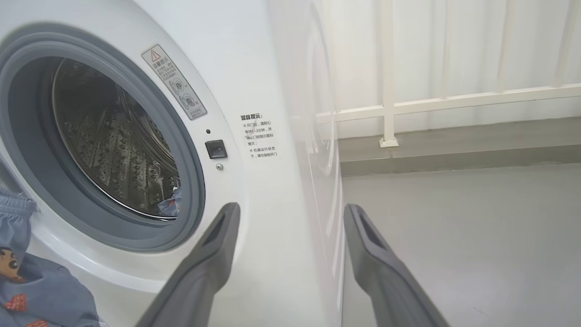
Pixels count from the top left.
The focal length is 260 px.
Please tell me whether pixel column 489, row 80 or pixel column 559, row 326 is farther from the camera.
pixel column 489, row 80

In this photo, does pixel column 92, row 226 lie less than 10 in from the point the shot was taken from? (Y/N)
N

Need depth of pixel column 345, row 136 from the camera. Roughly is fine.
~52 in

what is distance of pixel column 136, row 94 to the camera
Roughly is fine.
~12 in

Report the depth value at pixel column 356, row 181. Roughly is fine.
~44 in

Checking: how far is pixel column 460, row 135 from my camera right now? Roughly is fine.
~45 in

